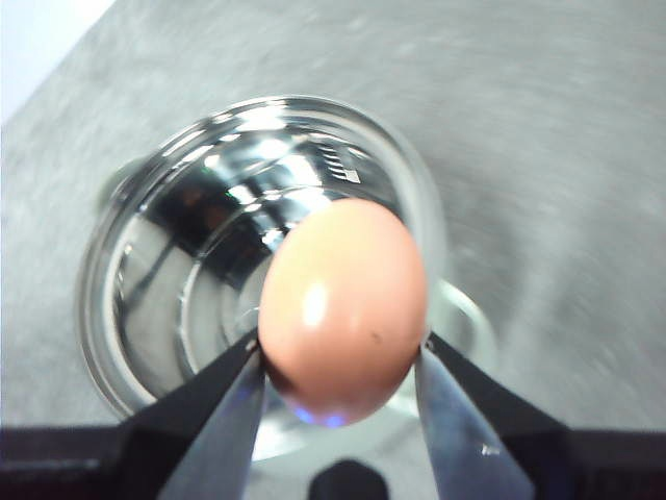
The real-world width of the egg is close to 40 mm.
The egg lies at roughly 102 mm from the camera.
